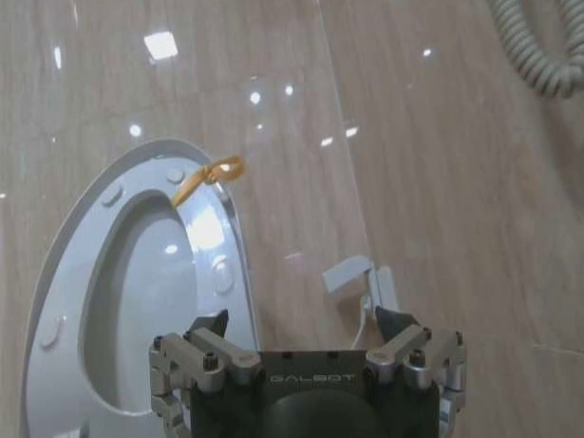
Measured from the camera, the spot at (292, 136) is 0.94 m away.
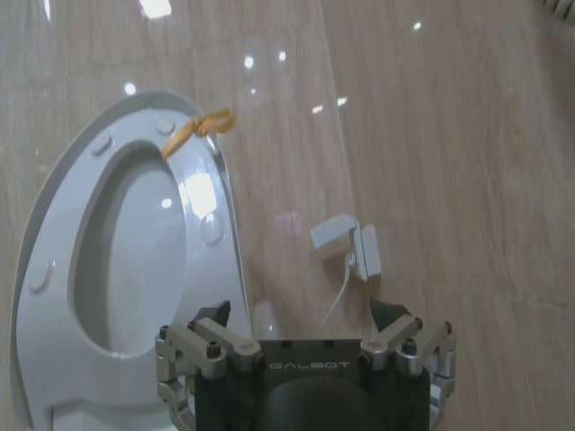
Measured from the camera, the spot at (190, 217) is 0.51 m away.
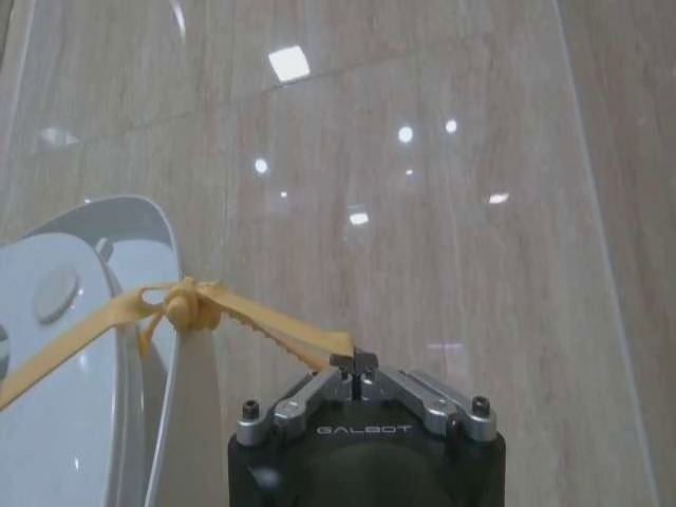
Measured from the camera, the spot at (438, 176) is 0.54 m away.
